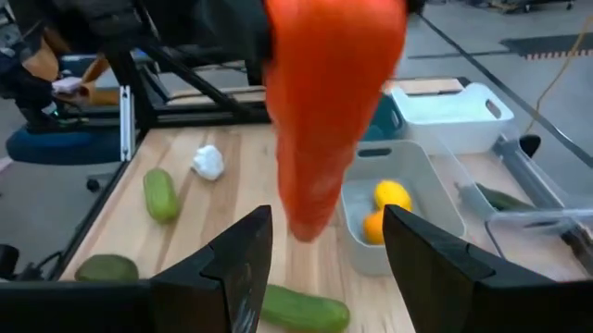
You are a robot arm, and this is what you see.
How far are the pincers' tips from the carrot at column 331, row 102 in millimetres? Answer in a sentence.
Answer: Distance is 45 millimeters.
